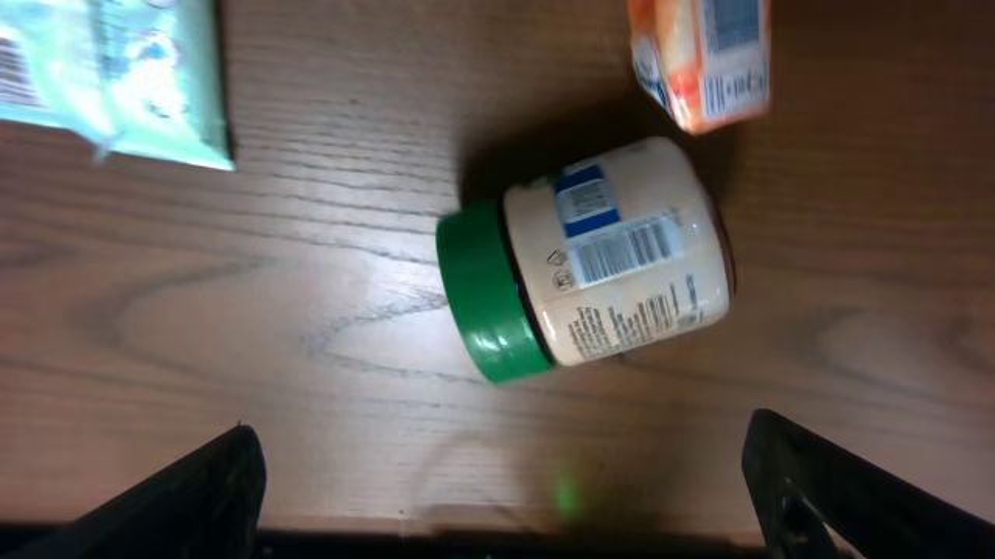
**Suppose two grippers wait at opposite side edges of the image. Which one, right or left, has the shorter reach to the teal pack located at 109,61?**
Left

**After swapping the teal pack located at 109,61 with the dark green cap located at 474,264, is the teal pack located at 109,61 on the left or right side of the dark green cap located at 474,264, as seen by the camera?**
Right

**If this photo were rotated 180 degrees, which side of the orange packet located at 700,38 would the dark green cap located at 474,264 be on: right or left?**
Right

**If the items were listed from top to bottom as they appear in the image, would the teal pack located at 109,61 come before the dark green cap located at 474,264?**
Yes

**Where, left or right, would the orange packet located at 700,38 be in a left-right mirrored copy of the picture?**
Left

